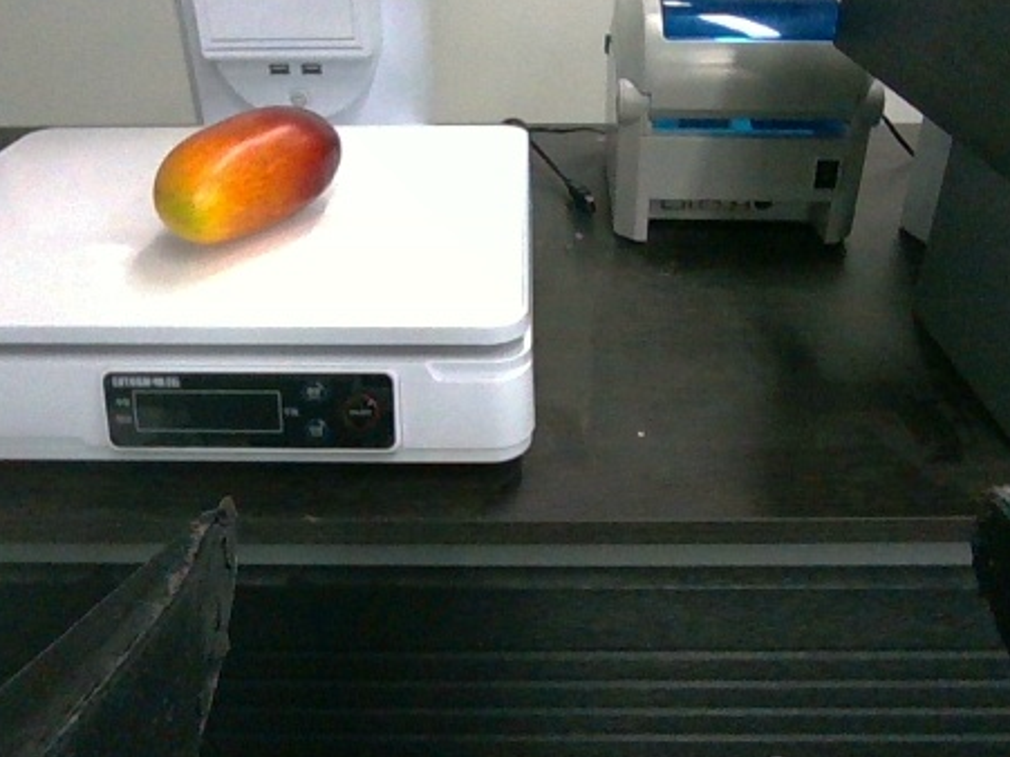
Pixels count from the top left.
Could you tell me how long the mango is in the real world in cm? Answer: 10.1 cm
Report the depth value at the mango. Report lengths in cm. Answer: 44.5 cm
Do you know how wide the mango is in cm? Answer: 5.8 cm
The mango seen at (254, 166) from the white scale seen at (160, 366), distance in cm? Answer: 11.0 cm
